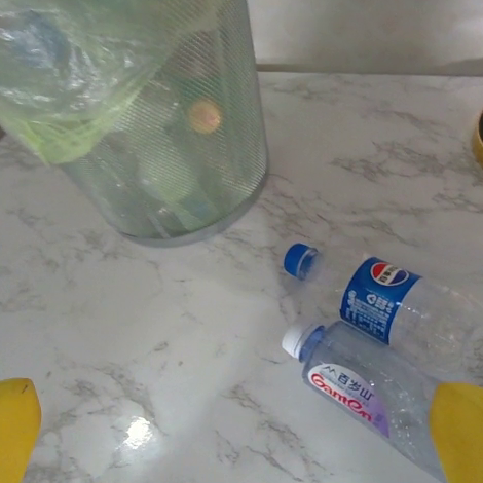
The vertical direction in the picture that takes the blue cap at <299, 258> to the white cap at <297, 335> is down.
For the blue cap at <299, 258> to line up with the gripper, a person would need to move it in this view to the left.
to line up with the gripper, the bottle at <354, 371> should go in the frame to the left.
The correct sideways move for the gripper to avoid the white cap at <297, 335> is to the left.
